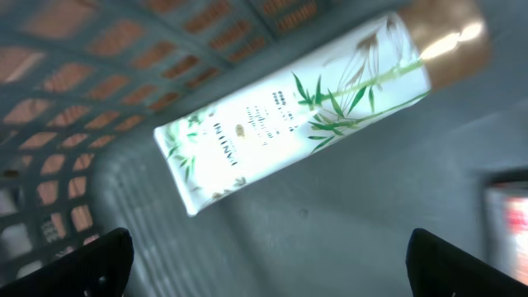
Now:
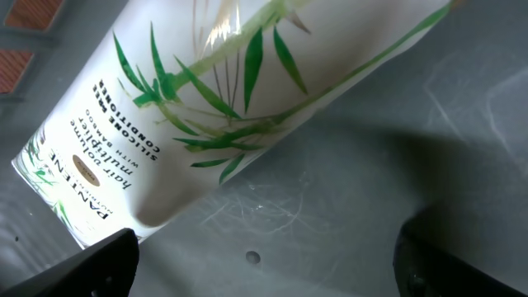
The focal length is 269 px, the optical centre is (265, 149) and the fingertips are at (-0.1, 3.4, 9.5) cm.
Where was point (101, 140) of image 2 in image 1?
[266, 117]
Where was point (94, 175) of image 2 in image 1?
[246, 136]
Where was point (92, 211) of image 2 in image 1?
[226, 159]
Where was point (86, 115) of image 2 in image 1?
[261, 105]
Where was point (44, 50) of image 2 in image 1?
[222, 69]
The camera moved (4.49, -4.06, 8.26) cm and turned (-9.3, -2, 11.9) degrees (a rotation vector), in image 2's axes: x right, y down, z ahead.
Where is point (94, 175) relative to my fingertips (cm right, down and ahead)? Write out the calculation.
In image 1: (246, 136)
Lens distortion: small
Corrected for the turn = (246, 136) rotated by (9.3, 2, -11.9) degrees = (248, 95)
Shift in x = 248 - 94 = 154 px
Pixels from centre = 248 - 265 = -17 px
Depth = (focal length * move right - pixels from centre * move ahead) / shift = (269 * 4.49 - (-17) * 8.26) / 154 = (1207.81 - (-140.42)) / 154 = 1348.23 / 154 = 8.8 cm
Right of the camera = (x - centre x) * depth / focal length = (94 - 265) * 8.8 / 269 = -5.6 cm
Down from the camera = (y - centre y) * depth / focal length = (175 - 149) * 8.8 / 269 = 0.9 cm
Offset = (right, down, depth) - fingertips = (-5.6, 0.9, 8.8) - (-0.1, 3.4, 9.5) = (-5.5, -2.5, -0.7) cm
Would the fingertips close on that exact spot? no
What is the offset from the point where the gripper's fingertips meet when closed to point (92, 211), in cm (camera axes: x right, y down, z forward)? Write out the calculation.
In image 1: (226, 159)
Lens distortion: small
Corrected for the turn = (226, 159) rotated by (9.3, 2, -11.9) degrees = (234, 122)
Shift in x = 234 - 92 = 142 px
Pixels from centre = 234 - 265 = -31 px
Depth = (focal length * move right - pixels from centre * move ahead) / shift = (269 * 4.49 - (-31) * 8.26) / 142 = (1207.81 - (-256.06)) / 142 = 1463.87 / 142 = 10.3 cm
Right of the camera = (x - centre x) * depth / focal length = (92 - 265) * 10.3 / 269 = -6.6 cm
Down from the camera = (y - centre y) * depth / focal length = (211 - 149) * 10.3 / 269 = 2.4 cm
Offset = (right, down, depth) - fingertips = (-6.6, 2.4, 10.3) - (-0.1, 3.4, 9.5) = (-6.5, -1.0, 0.8) cm
Would the fingertips close on that exact spot? no
